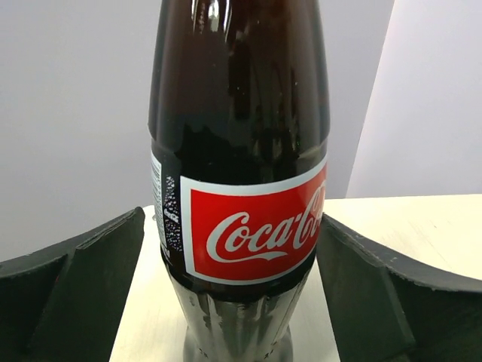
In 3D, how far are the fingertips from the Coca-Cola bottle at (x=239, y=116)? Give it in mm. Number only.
88
